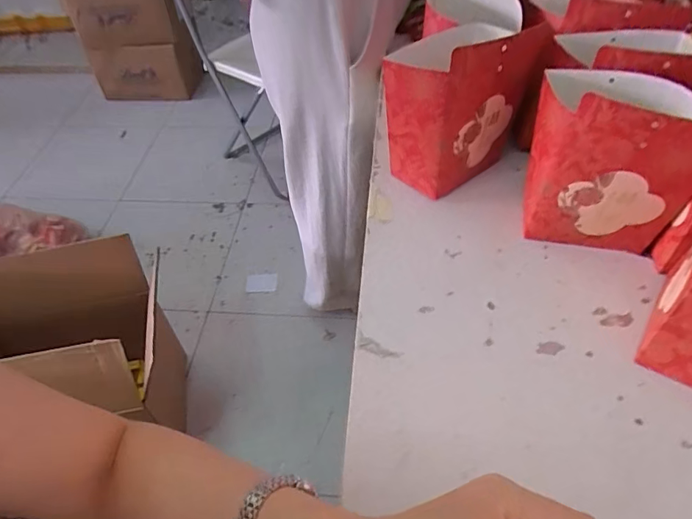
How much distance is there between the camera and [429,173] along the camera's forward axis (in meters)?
0.485

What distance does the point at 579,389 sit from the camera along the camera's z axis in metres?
0.359

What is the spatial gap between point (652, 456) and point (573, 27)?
372 mm

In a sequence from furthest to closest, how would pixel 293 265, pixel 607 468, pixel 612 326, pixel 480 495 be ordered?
pixel 293 265 → pixel 612 326 → pixel 607 468 → pixel 480 495

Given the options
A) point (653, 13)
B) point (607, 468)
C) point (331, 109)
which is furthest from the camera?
point (331, 109)

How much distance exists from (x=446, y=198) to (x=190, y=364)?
933 millimetres

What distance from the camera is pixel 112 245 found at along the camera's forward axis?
0.961m

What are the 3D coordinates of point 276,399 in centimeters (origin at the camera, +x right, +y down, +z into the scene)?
(-17.0, 34.0, 114.5)

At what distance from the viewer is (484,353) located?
0.384 meters

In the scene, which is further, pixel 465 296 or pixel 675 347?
pixel 465 296

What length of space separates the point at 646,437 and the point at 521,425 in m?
0.080

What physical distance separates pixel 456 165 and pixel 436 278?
0.125 metres

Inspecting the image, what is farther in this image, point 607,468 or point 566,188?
point 566,188

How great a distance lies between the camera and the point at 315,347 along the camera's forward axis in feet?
4.058

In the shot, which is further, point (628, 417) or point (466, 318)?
point (466, 318)

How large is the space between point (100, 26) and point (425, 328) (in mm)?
1938

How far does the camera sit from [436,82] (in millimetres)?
420

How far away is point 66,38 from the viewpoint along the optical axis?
2022 millimetres

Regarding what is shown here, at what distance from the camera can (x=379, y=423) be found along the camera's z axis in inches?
13.58

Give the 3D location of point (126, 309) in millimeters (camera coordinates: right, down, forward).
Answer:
(-480, 111, 1029)

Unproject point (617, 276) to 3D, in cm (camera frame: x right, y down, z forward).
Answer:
(23.5, 1.5, 42.9)

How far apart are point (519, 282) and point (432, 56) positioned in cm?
23.3

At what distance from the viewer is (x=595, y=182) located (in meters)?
0.389
